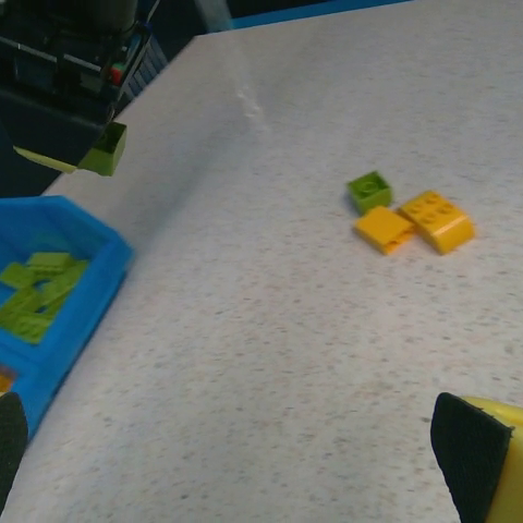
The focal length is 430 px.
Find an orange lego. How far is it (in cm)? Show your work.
Position in the image: (444, 226)
Edge pixels: (416, 198), (462, 243)
Apparent span = sqrt((462 - 416)**2 + (243 - 198)**2) = 64 px
Actual span ~ 5.3 cm
Depth = focal length * actual span / apparent span = 430 * 5.3 / 64 = 35.6 cm
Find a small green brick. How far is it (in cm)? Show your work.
Position in the image: (368, 190)
Edge pixels: (353, 201), (388, 184)
Apparent span = sqrt((388 - 353)**2 + (201 - 184)**2) = 39 px
Actual span ~ 3.7 cm
Depth = focal length * actual span / apparent span = 430 * 3.7 / 39 = 40.8 cm
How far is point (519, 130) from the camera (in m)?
0.39
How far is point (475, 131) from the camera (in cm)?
41.4
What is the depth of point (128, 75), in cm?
20.8
